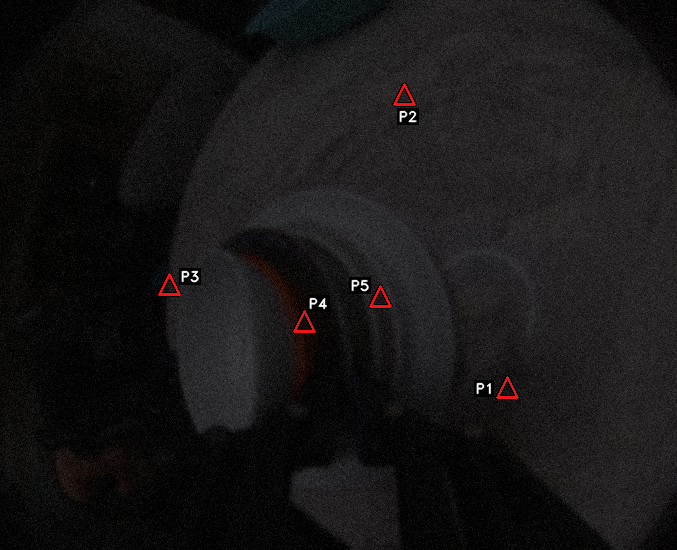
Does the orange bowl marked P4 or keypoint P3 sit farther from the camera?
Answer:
Keypoint P3
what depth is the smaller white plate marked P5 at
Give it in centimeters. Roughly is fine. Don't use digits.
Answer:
Thirteen centimetres
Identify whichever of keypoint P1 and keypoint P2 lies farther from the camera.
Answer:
Keypoint P2
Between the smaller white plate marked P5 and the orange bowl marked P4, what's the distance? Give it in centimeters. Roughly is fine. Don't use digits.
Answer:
Four centimetres
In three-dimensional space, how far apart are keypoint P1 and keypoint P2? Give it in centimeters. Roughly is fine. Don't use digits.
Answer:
Twenty-three centimetres
